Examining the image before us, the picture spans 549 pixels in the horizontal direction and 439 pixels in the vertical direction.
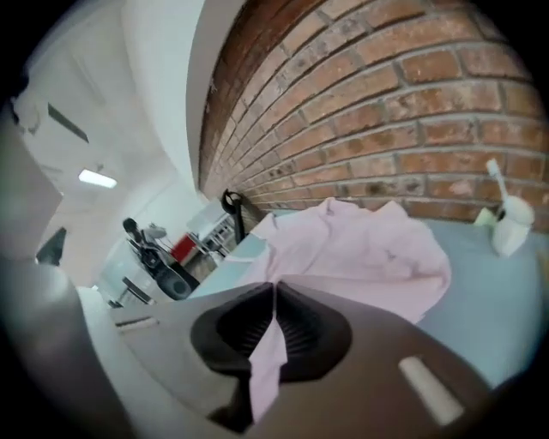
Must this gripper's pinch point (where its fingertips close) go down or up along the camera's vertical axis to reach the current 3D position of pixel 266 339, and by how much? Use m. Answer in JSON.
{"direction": "down", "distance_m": 0.213}

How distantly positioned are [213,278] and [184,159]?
1.211 metres

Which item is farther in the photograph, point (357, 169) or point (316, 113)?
point (357, 169)

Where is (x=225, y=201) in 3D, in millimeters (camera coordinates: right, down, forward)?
(-357, -125, 867)

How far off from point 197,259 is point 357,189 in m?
3.586

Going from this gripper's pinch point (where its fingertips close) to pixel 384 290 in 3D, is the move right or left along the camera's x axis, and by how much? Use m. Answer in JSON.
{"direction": "right", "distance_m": 0.200}

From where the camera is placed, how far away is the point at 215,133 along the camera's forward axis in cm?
63.9

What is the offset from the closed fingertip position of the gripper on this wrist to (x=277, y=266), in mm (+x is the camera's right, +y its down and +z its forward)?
(11, 91, 274)

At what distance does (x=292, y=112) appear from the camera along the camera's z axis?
0.978 ft

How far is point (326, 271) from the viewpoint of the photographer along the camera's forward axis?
0.926ft

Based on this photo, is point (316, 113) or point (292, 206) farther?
point (292, 206)

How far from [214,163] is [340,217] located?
1088mm

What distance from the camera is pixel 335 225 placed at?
371 mm

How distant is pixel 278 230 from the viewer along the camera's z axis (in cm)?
57.5

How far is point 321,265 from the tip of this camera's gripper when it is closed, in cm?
24.1

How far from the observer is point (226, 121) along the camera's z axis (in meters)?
0.504

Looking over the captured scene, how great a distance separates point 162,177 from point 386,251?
4506 mm

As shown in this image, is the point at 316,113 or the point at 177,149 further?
the point at 177,149

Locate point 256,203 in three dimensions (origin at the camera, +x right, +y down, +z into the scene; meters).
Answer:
(-0.144, -0.115, 0.960)

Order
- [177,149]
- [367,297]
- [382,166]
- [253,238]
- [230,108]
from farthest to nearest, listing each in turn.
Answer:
1. [177,149]
2. [253,238]
3. [230,108]
4. [382,166]
5. [367,297]

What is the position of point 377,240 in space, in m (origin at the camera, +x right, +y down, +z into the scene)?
(0.230, 0.049, 0.249)

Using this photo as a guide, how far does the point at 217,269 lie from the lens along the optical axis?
2.068 feet

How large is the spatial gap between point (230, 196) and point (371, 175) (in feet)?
3.041

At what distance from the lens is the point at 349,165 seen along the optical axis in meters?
0.303

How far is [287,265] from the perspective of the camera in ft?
1.183

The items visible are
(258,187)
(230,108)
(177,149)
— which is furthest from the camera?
(177,149)

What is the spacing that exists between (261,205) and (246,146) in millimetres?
454
